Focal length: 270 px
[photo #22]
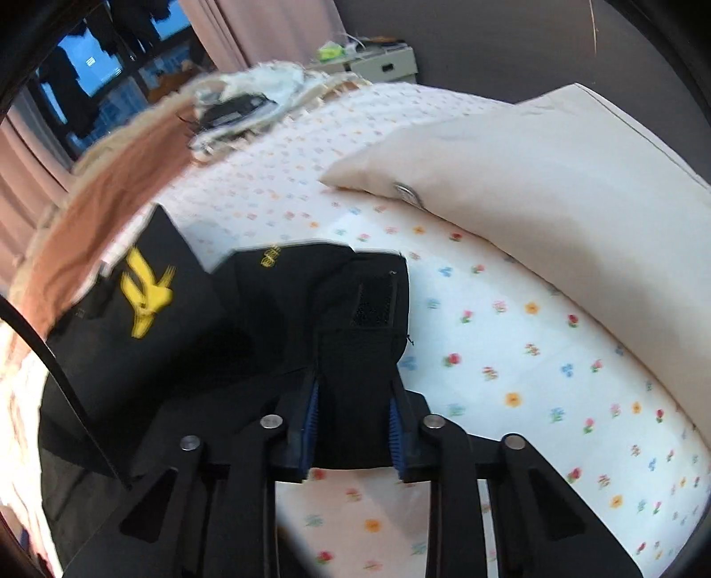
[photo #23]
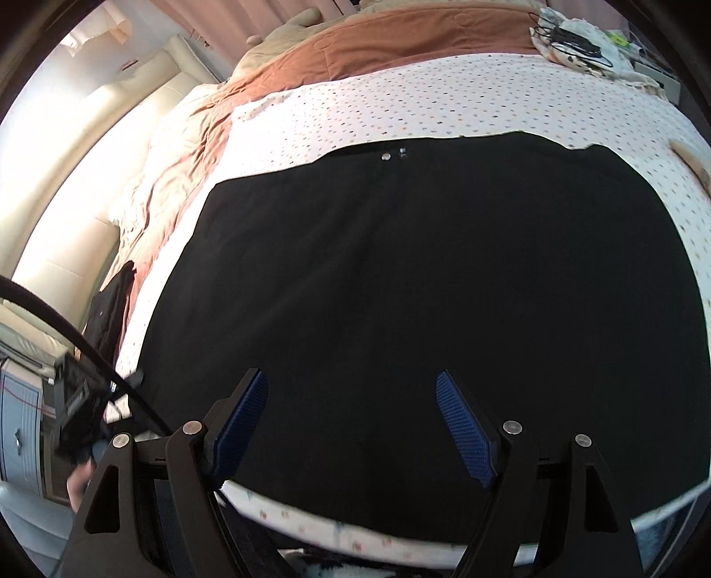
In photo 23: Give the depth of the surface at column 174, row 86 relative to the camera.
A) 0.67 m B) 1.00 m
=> B
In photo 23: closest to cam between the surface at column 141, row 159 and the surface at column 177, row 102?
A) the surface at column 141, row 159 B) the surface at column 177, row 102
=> A
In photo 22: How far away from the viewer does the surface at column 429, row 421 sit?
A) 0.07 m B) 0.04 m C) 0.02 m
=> A
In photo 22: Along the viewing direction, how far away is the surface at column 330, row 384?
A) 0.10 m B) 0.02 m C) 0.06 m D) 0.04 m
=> A
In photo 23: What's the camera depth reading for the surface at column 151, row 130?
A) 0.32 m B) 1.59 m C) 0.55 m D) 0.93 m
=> D
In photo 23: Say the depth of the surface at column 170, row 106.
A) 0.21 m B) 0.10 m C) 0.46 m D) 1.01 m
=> D
